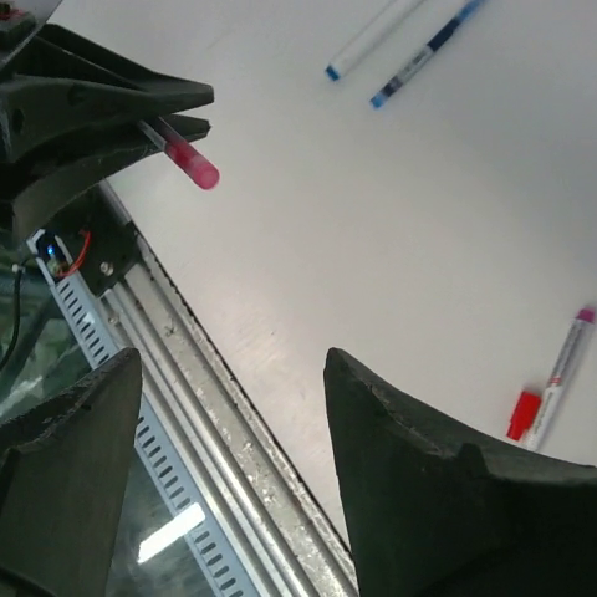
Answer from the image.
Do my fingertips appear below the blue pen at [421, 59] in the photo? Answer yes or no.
Yes.

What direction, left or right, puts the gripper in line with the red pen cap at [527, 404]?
Right.

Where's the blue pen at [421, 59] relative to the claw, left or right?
Right.

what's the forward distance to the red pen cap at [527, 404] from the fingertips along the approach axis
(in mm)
69 mm.

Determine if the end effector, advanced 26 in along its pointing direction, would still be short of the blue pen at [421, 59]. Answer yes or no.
No.

